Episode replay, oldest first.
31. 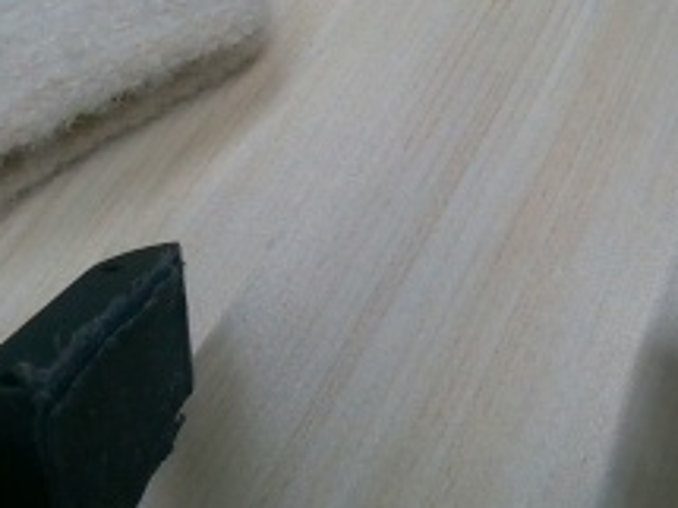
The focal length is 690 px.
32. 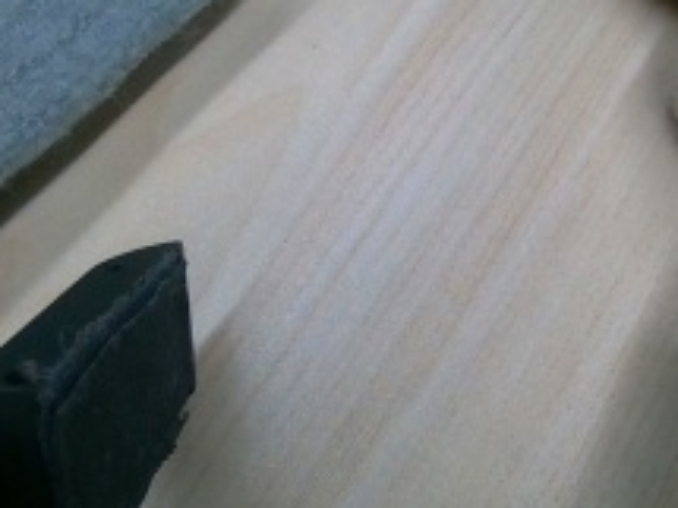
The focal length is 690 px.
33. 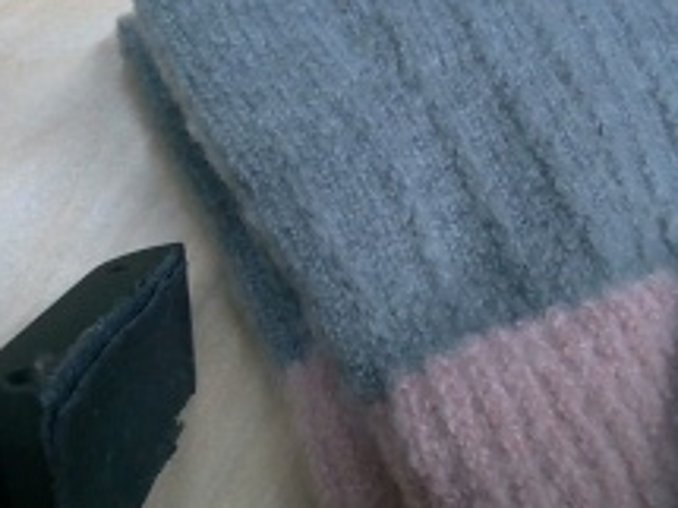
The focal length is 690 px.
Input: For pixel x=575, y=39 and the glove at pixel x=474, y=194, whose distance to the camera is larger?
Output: Pixel x=575, y=39.
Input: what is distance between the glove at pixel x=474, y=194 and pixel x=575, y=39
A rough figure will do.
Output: Roughly 0.04 m.
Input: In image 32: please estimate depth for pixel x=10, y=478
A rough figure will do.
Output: Roughly 0.06 m.
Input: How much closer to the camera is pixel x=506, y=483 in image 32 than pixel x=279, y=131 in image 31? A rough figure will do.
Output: 0.03 m.
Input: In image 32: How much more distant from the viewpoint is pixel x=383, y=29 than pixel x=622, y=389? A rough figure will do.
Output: Roughly 0.04 m.
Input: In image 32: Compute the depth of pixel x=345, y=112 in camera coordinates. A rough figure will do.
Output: Roughly 0.13 m.
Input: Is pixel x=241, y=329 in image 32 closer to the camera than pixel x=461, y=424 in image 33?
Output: No.
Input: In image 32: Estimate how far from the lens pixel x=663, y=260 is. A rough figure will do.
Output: Roughly 0.11 m.
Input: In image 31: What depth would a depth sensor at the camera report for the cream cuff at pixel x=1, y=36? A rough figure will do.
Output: Roughly 0.11 m.
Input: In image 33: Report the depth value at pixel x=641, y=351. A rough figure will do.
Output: Roughly 0.09 m.
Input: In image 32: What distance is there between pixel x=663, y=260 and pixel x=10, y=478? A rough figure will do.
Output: Roughly 0.10 m.
